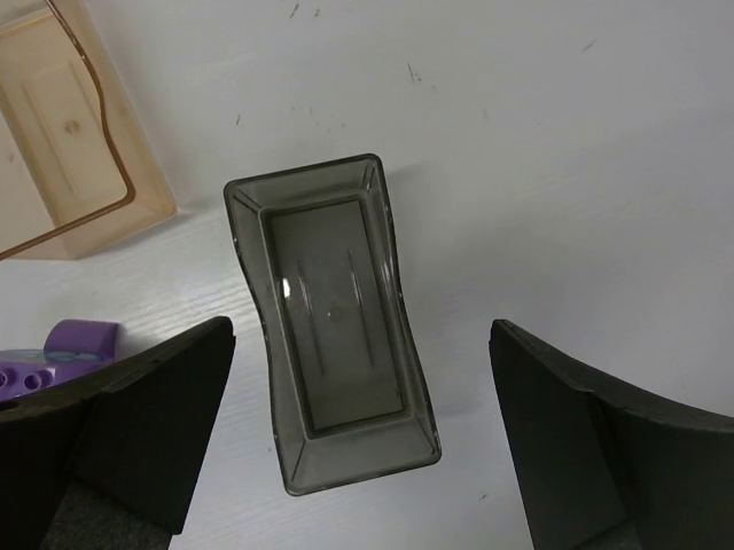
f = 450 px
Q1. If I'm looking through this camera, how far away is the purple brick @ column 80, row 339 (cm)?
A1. 25.8

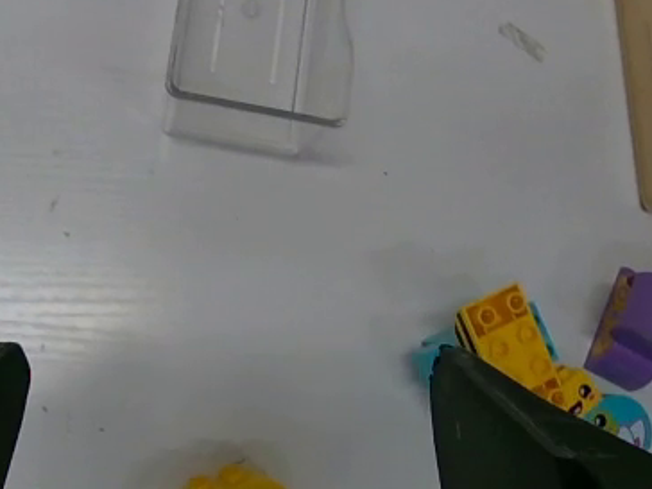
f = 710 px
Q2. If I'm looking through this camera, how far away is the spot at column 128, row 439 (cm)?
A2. 32.5

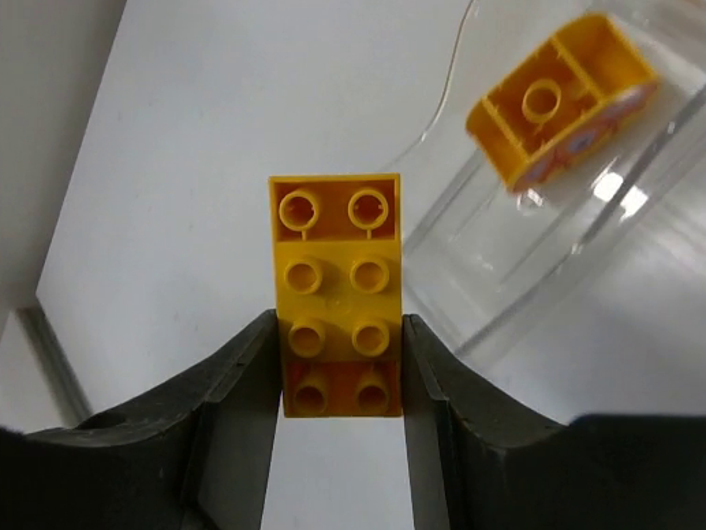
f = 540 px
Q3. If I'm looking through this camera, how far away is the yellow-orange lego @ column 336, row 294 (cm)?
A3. 13.3

